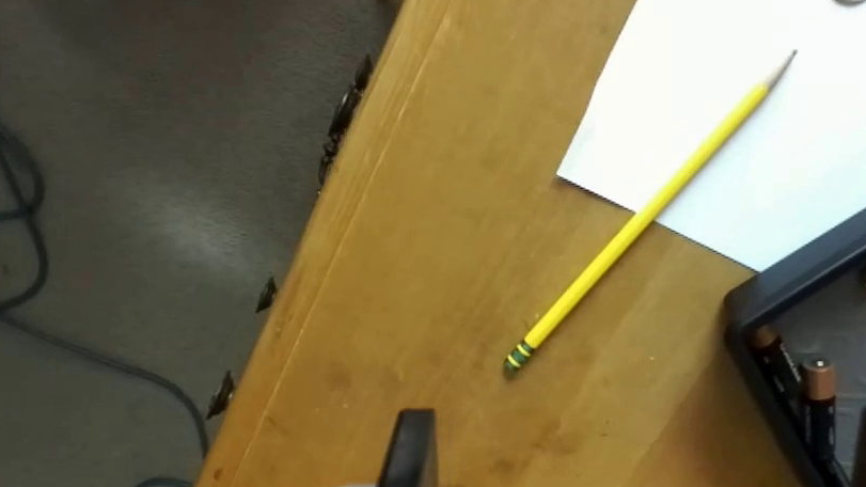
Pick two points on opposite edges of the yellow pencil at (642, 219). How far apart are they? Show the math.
Physical size ≈ 17.6 cm
Edge pixels: (505, 370), (795, 51)
Size in pixels = √((795 − 505)² + (370 − 51)²) = 431 px
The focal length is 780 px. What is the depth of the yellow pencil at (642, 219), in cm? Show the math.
Distance from the camera = focal length × physical size / size in pixels = 780 × 17.6 / 431 = 31.9 cm
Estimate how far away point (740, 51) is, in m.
0.307
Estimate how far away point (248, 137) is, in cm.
105.5
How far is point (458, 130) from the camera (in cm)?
31.1
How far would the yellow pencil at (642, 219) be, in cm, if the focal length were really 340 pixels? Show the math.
Distance from the camera = focal length × physical size / size in pixels = 340 × 17.6 / 431 = 13.9 cm
